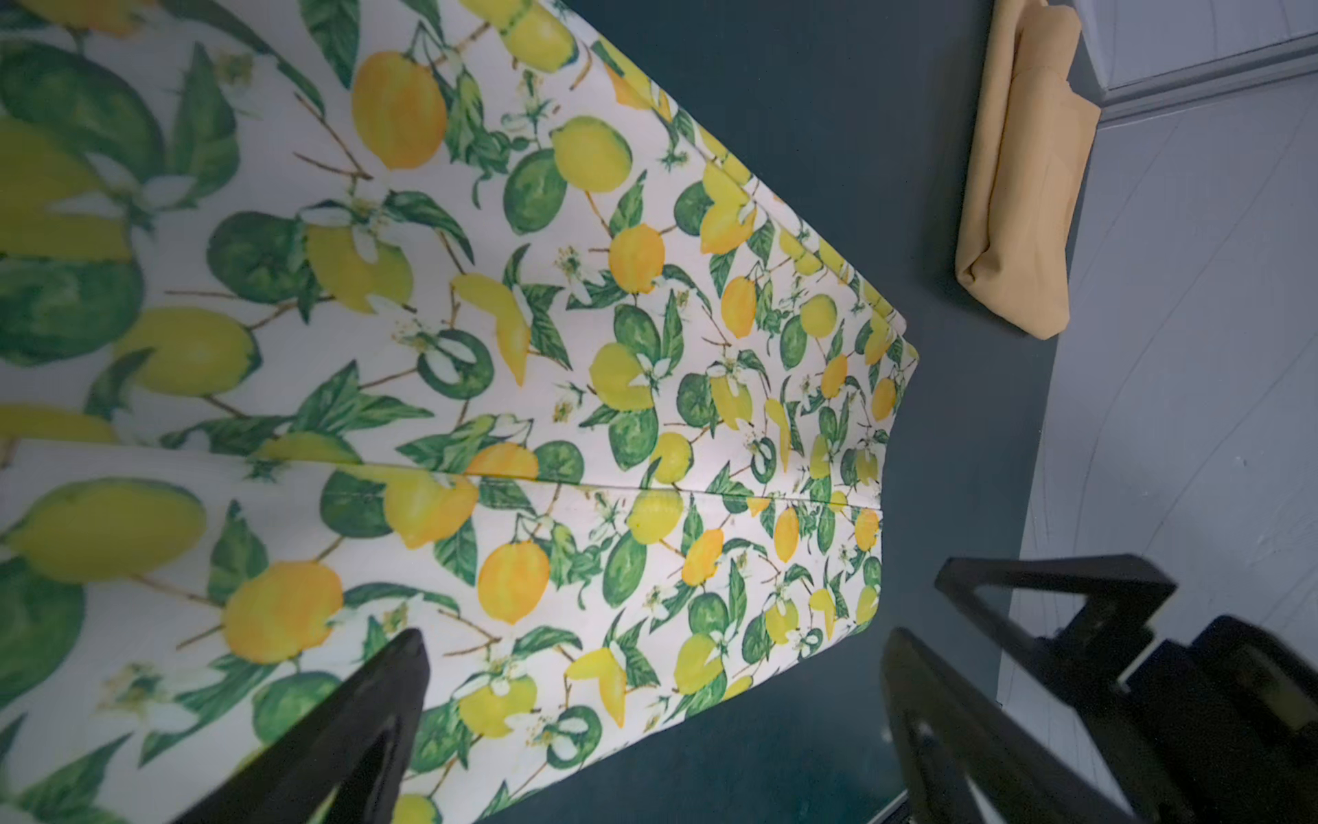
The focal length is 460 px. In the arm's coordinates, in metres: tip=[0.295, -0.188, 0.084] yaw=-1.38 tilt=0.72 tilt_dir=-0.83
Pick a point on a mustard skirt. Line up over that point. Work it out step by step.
Mustard skirt: pixel (1020, 179)
Spot straight below the gripper: (515, 547)
Error right in the picture: about 0.353 m
Error up in the picture: about 0.170 m
Picture right, in the arm's axes = (cos(yaw), sin(yaw)) = (cos(-1.38), sin(-1.38)) = (0.190, -0.982)
Picture up, in the arm's axes = (-sin(yaw), cos(yaw)) = (0.982, 0.190)
Move = error right * picture right + error up * picture up = 0.353 * (0.190, -0.982) + 0.170 * (0.982, 0.190) = (0.234, -0.314) m
New position = tip + move = (0.295, -0.188) + (0.234, -0.314) = (0.529, -0.502) m
Length of the move = sqrt(0.234^2 + (-0.314)^2) = 0.392 m
Lined up before moving (within 0.02 m)? 0.392 >= 0.02, so no
